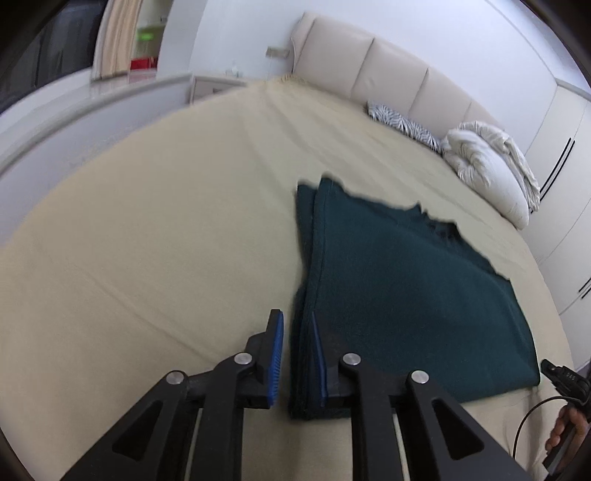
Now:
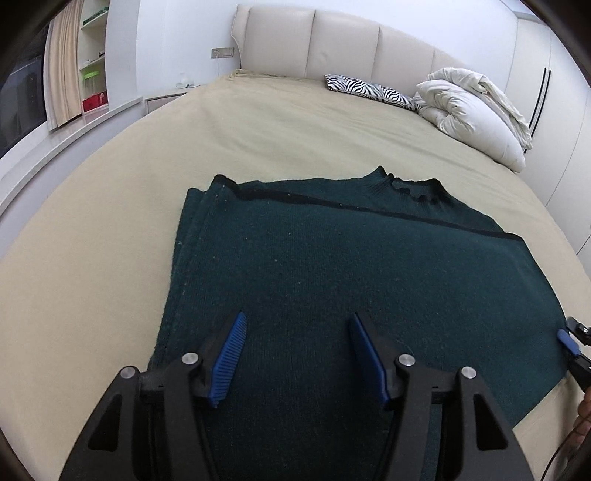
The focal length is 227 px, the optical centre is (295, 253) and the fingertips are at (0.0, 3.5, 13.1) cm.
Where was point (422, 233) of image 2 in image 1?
[444, 258]
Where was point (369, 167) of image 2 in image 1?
[409, 201]
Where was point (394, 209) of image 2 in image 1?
[426, 237]
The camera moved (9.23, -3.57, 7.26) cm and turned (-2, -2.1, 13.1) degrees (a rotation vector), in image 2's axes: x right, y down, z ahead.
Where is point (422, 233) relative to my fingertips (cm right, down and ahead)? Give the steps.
In image 1: (444, 258)
Lens distortion: too large to triangulate
Depth ≈ 18.9 cm
Right of the camera ≈ 11.9 cm
Down from the camera ≈ -1.9 cm
Offset = (right, down, depth) - fingertips = (11.9, -1.9, 18.9) - (0.0, 3.5, 13.1) = (11.9, -5.4, 5.8) cm
Between the fingers? no
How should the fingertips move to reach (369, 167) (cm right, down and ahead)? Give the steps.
In image 1: (409, 201)
Lens distortion: too large to triangulate
Depth ≈ 29.4 cm
Right of the camera ≈ 10.5 cm
Down from the camera ≈ -12.2 cm
Offset = (right, down, depth) - fingertips = (10.5, -12.2, 29.4) - (0.0, 3.5, 13.1) = (10.5, -15.7, 16.3) cm
Between the fingers? no
